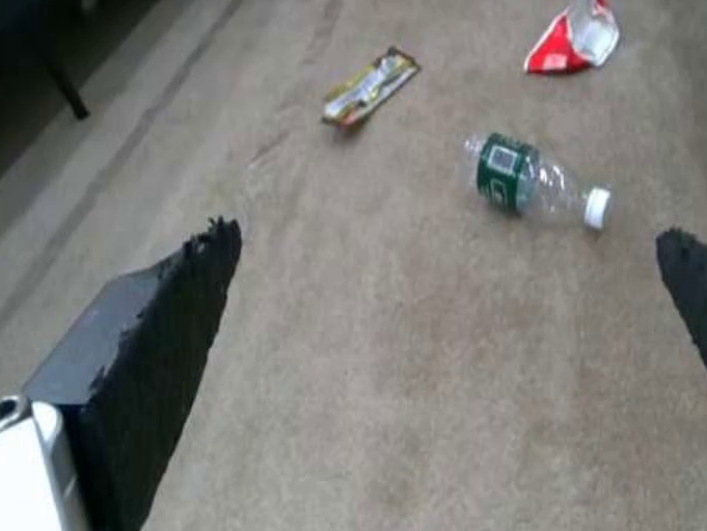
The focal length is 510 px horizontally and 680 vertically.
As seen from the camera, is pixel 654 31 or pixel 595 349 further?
pixel 654 31

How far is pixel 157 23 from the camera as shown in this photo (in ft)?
4.633

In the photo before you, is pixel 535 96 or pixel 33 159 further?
pixel 33 159

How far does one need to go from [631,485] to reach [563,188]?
0.826ft

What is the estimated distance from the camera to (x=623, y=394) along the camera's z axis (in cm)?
42.5

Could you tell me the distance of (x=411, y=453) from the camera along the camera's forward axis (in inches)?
18.20

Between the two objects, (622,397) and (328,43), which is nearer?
(622,397)

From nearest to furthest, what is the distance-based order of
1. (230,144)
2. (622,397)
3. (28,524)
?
(28,524), (622,397), (230,144)

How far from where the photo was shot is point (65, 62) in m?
1.424

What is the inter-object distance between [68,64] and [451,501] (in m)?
1.419

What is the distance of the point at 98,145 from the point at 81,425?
1111 millimetres

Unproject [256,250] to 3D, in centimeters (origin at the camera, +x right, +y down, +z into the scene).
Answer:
(-12.8, -1.6, 70.5)

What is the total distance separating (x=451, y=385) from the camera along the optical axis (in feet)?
1.604

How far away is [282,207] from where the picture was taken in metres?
0.746

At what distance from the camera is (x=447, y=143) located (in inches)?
27.95

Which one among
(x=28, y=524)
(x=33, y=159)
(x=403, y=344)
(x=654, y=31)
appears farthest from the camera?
(x=33, y=159)

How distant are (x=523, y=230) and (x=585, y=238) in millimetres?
69

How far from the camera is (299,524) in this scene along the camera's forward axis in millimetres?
461

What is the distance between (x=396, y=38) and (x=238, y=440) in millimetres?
650

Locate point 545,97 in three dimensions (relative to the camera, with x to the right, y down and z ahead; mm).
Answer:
(281, -184, 703)

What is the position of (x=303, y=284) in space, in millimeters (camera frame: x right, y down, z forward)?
(-59, 17, 638)

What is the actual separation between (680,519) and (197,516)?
0.416m

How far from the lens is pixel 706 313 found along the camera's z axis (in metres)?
0.095
